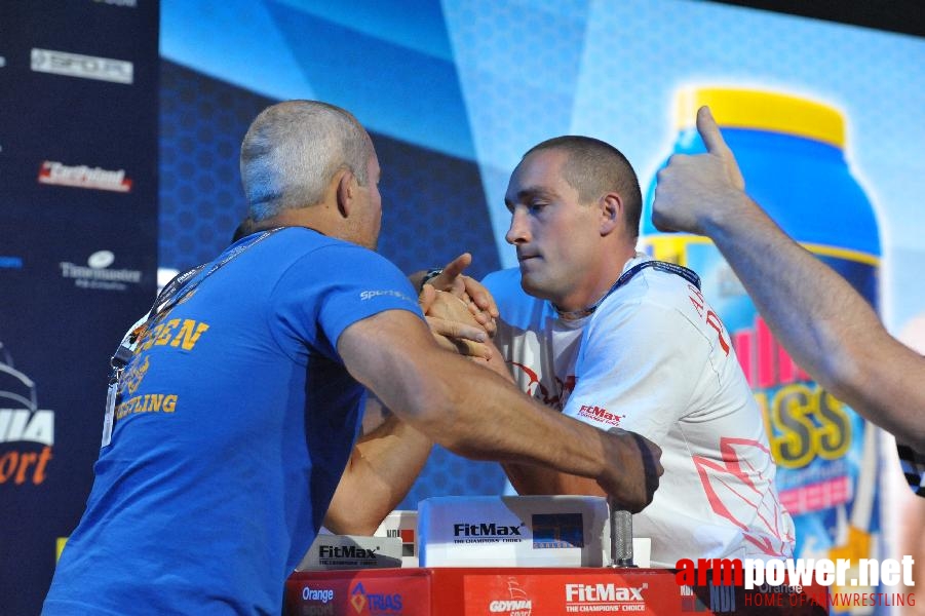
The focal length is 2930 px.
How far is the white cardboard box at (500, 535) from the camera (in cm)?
395.6
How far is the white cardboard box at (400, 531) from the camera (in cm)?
451.5
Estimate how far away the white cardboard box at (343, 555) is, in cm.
416.3
